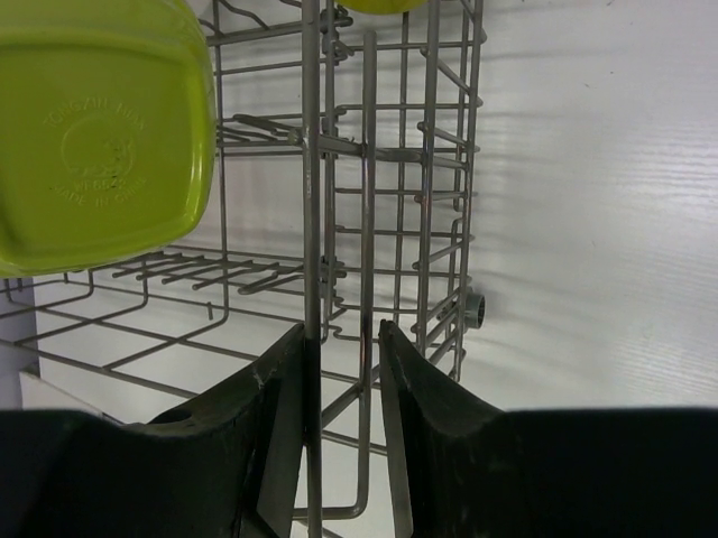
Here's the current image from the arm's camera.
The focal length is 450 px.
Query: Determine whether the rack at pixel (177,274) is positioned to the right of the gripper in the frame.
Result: no
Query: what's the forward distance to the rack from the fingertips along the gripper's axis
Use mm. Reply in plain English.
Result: 202 mm ahead.
